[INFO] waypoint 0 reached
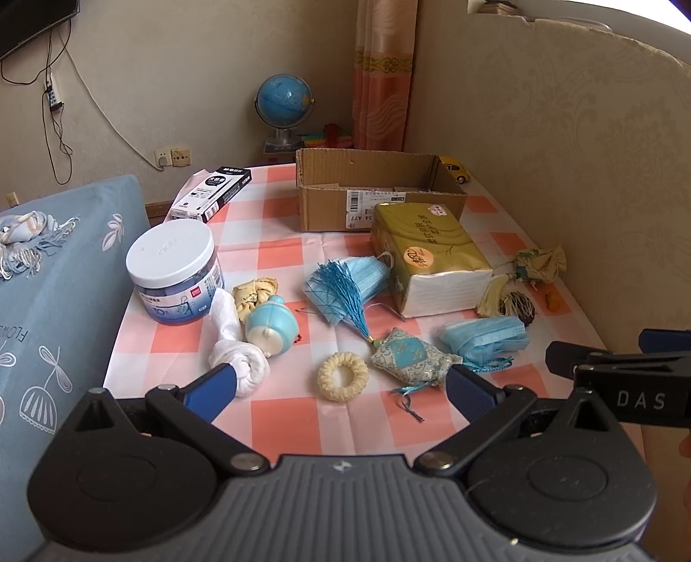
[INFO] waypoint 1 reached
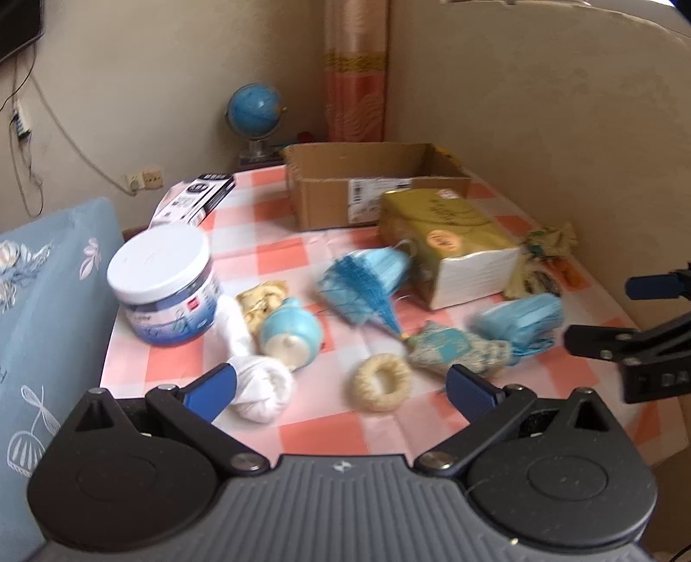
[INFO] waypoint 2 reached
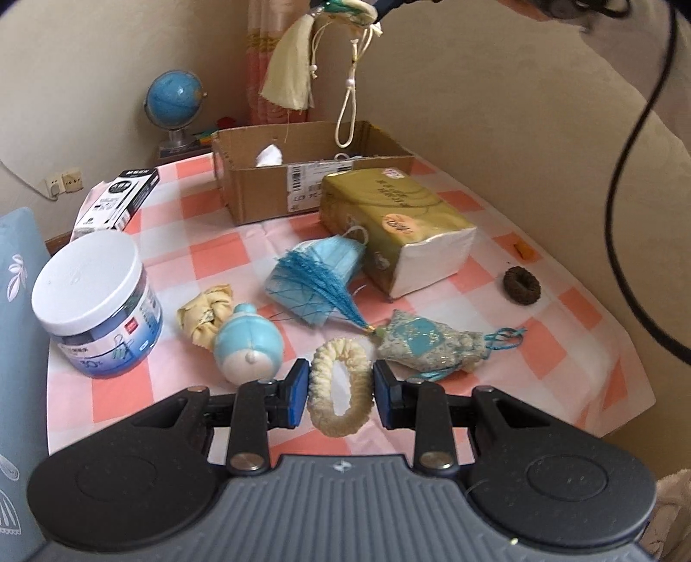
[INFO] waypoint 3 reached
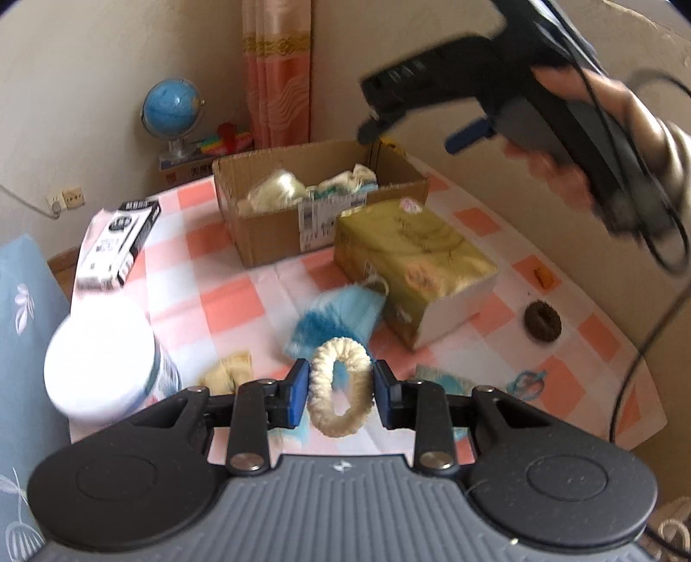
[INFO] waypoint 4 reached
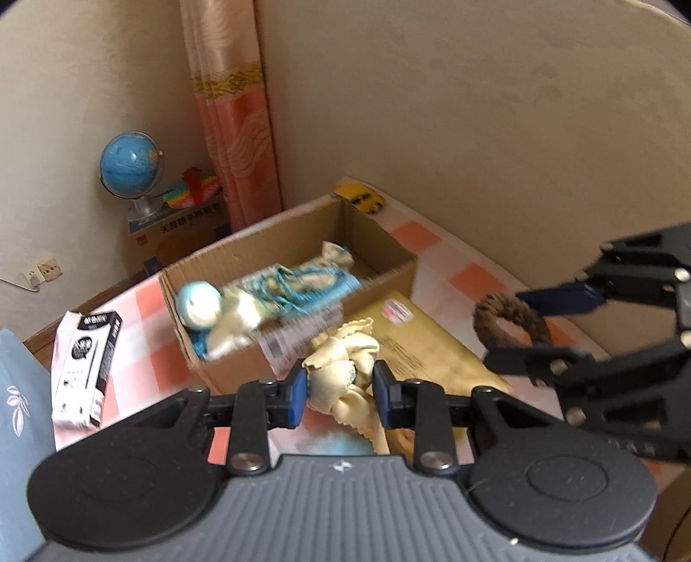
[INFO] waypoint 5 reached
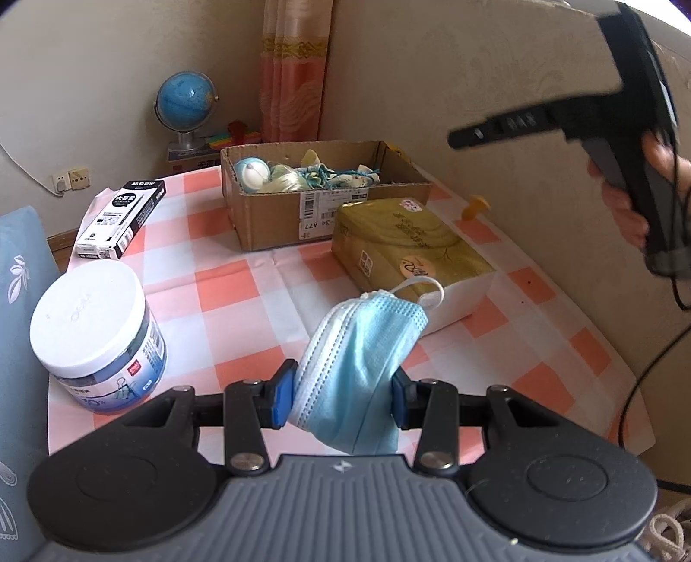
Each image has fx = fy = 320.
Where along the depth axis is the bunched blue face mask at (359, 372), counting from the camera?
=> The bunched blue face mask at (359, 372) sits about 129 mm away.
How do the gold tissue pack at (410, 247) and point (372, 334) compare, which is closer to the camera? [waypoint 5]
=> Point (372, 334), I think.
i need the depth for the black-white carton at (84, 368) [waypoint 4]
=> It's 269 mm away.
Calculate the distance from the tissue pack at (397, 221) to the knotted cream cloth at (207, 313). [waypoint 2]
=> The distance is about 167 mm.
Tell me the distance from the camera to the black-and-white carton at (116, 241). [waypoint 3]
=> That's 320 mm.
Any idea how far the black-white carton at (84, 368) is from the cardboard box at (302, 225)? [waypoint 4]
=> They're about 307 mm apart.
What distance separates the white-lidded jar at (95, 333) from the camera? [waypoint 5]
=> That's 156 mm.
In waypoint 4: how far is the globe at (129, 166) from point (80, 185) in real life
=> Best guess: 289 mm.
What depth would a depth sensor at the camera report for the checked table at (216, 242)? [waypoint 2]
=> Somewhere near 314 mm.
